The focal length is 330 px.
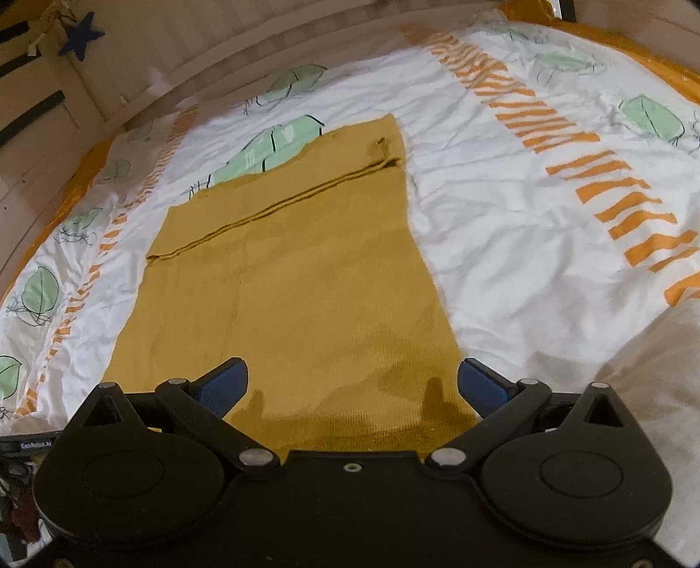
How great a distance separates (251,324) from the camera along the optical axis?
28.1 cm

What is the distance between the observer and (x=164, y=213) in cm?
55.3

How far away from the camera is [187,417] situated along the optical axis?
6.8 cm

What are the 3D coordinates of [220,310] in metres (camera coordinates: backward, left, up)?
(-0.311, 0.135, -0.024)

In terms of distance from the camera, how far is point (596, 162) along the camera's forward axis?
0.26 meters

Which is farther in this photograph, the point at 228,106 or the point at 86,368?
the point at 228,106

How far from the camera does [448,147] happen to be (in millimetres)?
361

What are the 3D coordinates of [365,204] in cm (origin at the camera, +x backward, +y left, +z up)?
(-32.9, -1.2, 8.5)

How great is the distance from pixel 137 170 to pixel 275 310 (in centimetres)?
92.3

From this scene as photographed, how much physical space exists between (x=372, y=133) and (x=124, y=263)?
0.48 m

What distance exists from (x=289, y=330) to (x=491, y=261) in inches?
6.64

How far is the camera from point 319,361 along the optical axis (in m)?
0.23

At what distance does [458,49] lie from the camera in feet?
1.90

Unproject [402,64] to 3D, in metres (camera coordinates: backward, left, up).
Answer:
(-0.636, -0.113, 0.524)

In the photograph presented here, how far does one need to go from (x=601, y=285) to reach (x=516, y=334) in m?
0.07

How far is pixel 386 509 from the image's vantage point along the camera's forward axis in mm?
44

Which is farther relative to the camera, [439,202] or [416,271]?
[439,202]

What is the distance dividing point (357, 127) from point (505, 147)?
0.755 ft

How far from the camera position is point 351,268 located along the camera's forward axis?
0.28 metres

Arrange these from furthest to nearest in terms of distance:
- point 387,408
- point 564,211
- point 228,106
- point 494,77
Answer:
1. point 228,106
2. point 494,77
3. point 564,211
4. point 387,408

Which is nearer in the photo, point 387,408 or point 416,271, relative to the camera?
point 387,408

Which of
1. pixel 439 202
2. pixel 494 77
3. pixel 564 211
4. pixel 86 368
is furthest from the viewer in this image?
pixel 494 77

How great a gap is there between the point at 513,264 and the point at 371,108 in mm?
403
